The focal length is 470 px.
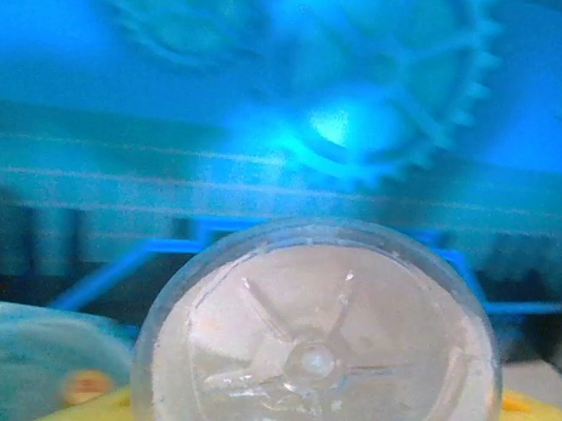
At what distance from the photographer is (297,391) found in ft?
0.22

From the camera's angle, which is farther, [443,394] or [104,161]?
[104,161]

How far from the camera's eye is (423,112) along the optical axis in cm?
54.9

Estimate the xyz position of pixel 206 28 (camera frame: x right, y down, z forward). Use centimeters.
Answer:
(-6.7, -16.6, 44.5)

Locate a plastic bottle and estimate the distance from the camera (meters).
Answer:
(313, 370), 0.069 meters

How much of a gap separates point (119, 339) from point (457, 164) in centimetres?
45.5

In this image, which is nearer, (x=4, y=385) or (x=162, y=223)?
(x=4, y=385)

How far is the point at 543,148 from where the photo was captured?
625mm

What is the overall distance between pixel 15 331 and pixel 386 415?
1.177 feet

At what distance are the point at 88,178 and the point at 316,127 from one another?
0.24 meters

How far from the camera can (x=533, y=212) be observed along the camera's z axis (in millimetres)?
684

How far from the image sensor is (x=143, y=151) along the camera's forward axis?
487 millimetres

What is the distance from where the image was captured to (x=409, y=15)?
0.49m

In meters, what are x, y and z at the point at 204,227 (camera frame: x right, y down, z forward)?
(-0.087, 0.020, 0.549)

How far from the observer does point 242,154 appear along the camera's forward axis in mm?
518

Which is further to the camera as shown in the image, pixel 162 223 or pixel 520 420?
pixel 162 223

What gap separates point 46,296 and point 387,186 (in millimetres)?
420

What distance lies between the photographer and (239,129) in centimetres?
50.2
